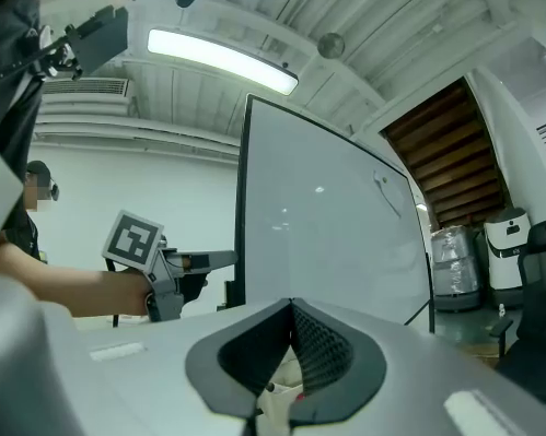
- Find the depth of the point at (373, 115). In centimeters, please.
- about 152.7 cm
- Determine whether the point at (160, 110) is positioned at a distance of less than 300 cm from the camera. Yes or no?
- yes
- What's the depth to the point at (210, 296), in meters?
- about 1.632 m
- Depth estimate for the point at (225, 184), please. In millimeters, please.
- about 2189 mm
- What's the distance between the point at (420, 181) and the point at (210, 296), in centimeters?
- about 342.7 cm
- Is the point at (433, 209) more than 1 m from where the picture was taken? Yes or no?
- yes
